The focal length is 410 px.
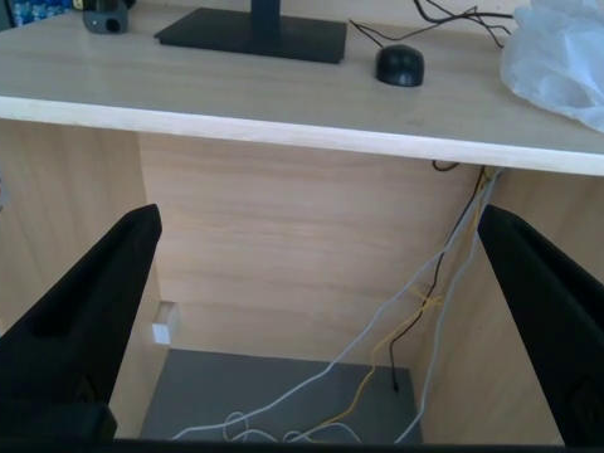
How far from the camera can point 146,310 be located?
102.3cm

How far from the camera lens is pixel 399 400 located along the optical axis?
114.7 cm

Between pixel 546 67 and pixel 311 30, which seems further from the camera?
pixel 311 30

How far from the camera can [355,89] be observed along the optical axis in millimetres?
417

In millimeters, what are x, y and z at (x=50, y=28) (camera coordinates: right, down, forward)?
(-317, -249, 503)

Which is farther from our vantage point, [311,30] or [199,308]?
[199,308]

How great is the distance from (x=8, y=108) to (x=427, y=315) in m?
0.991

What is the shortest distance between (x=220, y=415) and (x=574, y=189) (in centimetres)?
96.6

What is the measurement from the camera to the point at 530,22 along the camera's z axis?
1.366ft

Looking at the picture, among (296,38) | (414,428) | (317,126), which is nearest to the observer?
(317,126)

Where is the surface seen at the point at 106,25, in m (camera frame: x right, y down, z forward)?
(-0.247, -0.252, 0.506)

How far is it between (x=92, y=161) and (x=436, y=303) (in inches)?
32.90

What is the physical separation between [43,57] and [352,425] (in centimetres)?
106.6

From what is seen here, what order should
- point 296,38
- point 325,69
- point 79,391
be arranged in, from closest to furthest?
point 79,391 < point 325,69 < point 296,38

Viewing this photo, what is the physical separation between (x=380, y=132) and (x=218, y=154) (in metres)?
0.537

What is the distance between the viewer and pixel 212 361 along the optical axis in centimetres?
119.2

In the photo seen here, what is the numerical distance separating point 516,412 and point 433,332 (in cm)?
36.7

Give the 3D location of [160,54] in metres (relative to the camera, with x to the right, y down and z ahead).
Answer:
(-0.160, -0.193, 0.454)

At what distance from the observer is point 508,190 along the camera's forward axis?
2.544 feet

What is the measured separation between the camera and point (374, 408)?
1.128 meters

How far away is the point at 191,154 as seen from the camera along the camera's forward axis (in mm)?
818

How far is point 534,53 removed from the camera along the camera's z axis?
403mm

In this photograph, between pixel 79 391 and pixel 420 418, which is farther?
pixel 420 418
